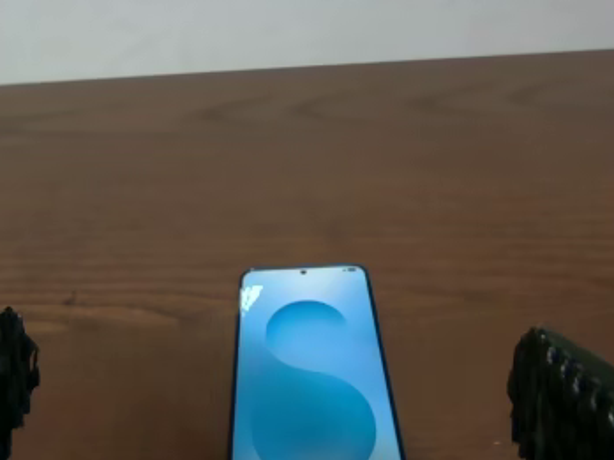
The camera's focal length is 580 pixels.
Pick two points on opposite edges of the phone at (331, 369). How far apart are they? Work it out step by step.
Real span ≈ 7.3 cm
Edges: (235, 369), (385, 369)
Apparent span = 385 - 235 = 150 px
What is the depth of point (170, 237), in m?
0.382
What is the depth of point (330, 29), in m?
0.596
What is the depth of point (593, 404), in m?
0.075
